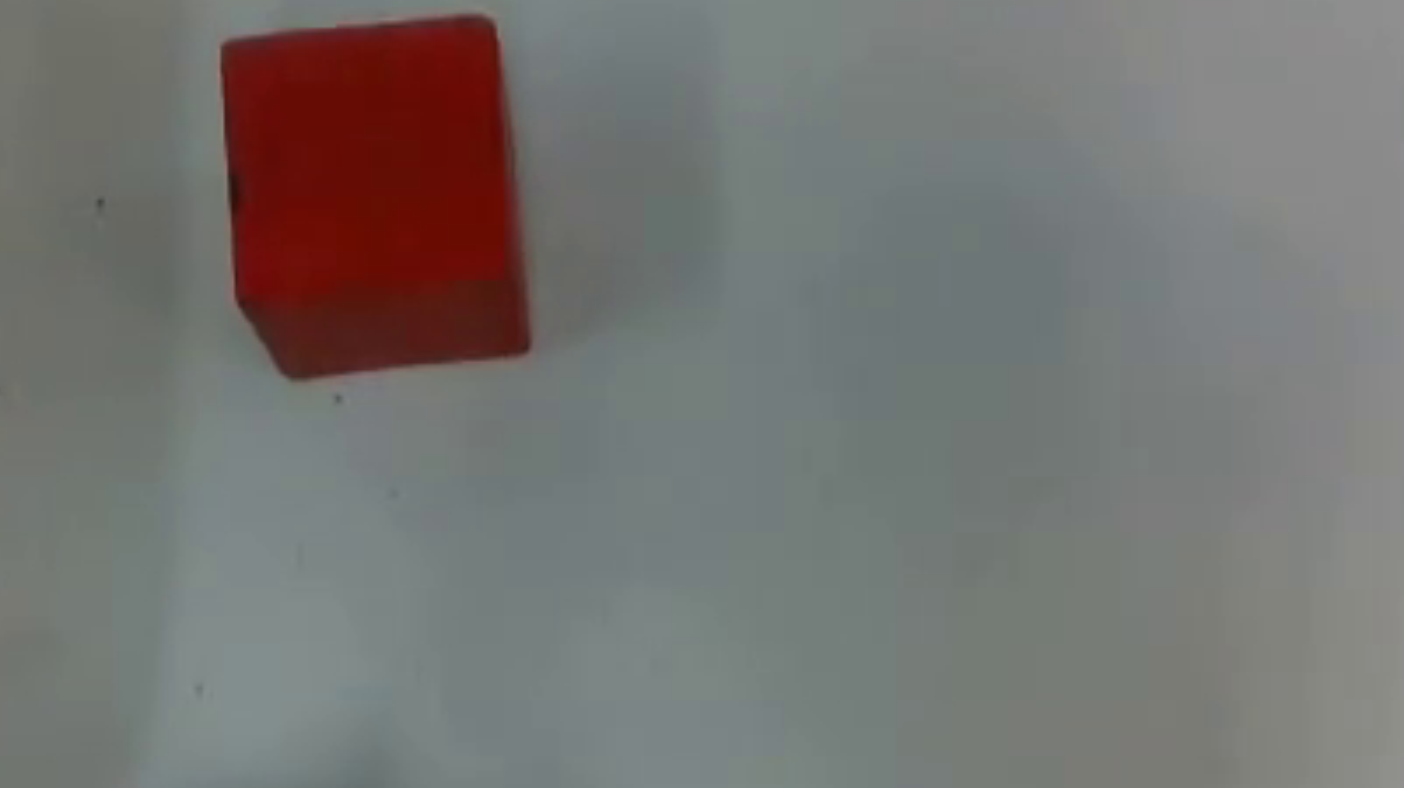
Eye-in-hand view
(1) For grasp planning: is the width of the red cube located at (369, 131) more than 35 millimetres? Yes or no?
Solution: Yes
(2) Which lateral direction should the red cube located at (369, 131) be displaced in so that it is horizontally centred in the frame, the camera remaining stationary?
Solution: Right
